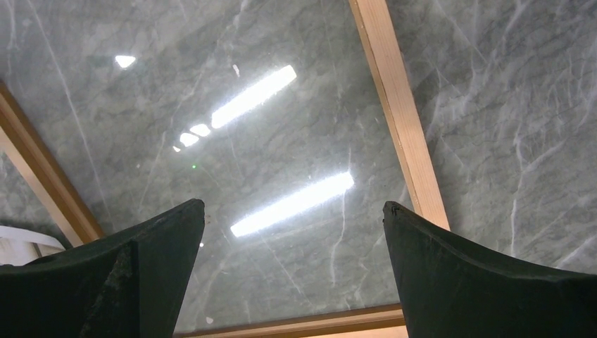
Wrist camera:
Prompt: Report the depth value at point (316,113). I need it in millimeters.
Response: roughly 220 mm

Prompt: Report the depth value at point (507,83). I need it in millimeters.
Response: roughly 190 mm

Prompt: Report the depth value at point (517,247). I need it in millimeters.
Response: roughly 228 mm

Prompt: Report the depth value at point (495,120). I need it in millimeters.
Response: roughly 199 mm

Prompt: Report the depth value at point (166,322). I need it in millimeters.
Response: roughly 110 mm

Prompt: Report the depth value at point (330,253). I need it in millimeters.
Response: roughly 264 mm

